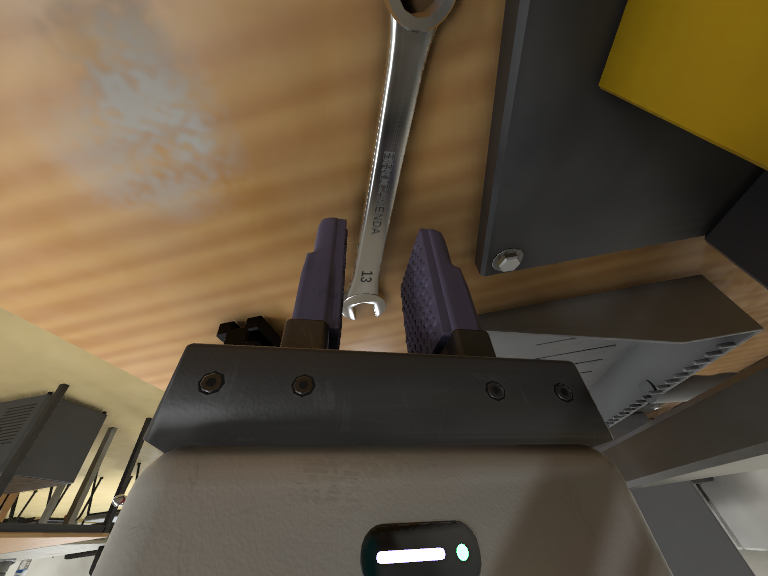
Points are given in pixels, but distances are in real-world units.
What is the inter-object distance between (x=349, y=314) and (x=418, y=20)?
5.83 inches

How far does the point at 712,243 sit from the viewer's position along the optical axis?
0.154 meters

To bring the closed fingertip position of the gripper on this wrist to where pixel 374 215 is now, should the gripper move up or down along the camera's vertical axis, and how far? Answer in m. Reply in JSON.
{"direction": "up", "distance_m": 0.020}

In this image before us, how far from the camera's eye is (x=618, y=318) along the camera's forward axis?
20.1cm

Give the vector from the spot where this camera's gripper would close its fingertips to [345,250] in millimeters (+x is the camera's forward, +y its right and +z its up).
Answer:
(-26, -11, 0)

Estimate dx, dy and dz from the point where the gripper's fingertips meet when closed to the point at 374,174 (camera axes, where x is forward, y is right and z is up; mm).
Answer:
(-9, -1, 34)

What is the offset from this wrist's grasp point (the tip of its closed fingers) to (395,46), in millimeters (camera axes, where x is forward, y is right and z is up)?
(-40, 7, 62)

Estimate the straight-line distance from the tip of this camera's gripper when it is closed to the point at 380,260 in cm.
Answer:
2.9

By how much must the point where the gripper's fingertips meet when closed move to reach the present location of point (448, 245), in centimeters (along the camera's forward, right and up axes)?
(3.4, 4.0, 1.0)

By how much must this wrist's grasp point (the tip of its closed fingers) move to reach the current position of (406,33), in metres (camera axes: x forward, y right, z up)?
(-0.042, 0.010, 0.064)

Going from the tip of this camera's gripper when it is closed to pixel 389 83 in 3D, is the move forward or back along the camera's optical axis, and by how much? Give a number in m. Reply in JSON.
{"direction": "back", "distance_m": 0.033}

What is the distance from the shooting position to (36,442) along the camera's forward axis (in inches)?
69.73

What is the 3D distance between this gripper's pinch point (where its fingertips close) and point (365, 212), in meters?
0.023

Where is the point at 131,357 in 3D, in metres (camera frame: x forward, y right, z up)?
(0.212, -0.184, -0.051)

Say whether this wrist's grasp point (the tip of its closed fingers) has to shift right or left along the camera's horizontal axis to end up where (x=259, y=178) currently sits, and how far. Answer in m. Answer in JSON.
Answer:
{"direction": "left", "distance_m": 0.050}

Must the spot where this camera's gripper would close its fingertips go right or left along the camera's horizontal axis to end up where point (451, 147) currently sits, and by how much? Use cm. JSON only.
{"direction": "right", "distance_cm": 3.2}

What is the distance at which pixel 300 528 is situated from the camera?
4.5cm

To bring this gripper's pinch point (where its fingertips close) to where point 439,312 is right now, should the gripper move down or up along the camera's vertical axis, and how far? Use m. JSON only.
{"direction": "down", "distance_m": 0.021}
